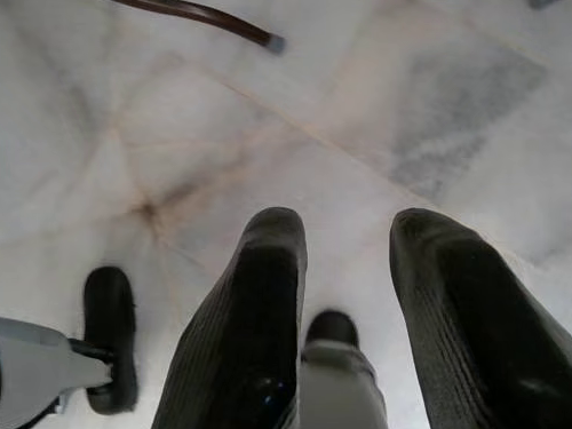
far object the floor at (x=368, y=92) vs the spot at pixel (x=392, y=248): the floor at (x=368, y=92)
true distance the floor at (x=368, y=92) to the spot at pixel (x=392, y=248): 595 millimeters
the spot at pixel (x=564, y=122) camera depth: 629 millimeters
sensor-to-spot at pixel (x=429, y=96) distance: 649 millimeters
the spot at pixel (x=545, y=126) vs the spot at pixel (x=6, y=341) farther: the spot at pixel (x=545, y=126)
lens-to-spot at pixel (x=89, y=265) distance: 668 millimeters
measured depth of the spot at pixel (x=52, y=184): 687 millimeters
